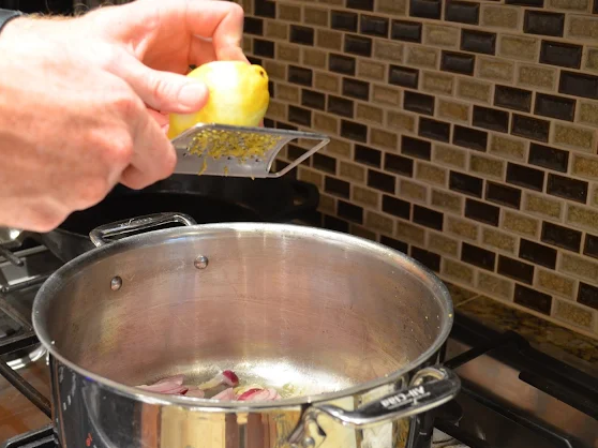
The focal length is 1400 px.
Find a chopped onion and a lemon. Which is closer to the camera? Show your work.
Chopped onion: at (221, 381), depth ~ 101.5 cm
Lemon: at (227, 96), depth ~ 92.2 cm
Compare the depths: 92.2 < 101.5
Answer: lemon
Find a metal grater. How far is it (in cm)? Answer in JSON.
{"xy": [238, 150], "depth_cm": 92.1}
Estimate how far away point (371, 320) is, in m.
0.968
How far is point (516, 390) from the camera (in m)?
1.014
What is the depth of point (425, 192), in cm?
118.3
